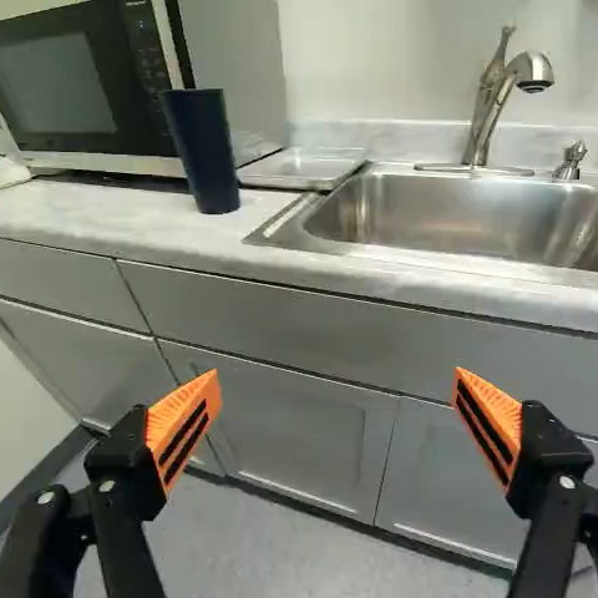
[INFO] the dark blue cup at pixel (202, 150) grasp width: 81 mm
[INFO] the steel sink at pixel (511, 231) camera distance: 687 mm
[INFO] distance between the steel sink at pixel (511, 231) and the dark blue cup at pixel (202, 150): 657 mm
